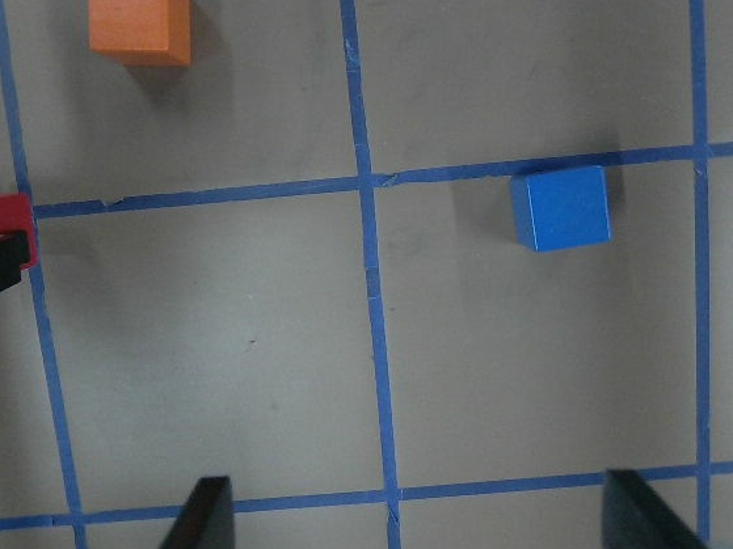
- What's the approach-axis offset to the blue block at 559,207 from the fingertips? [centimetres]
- Approx. 23.8 centimetres.
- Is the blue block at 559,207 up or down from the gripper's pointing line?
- It's up in the gripper's frame.
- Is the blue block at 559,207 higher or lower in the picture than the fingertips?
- The blue block at 559,207 is higher in the picture.
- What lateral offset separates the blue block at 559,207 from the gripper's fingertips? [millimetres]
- Should be 109 millimetres right.
